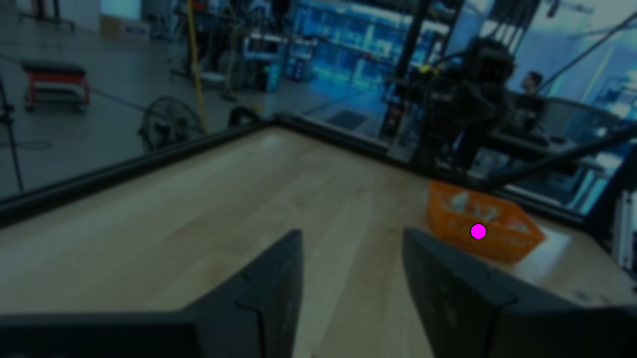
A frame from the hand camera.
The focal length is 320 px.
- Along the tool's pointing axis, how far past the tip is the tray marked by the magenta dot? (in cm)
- ~29.7 cm.
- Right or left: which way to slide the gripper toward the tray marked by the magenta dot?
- Right.
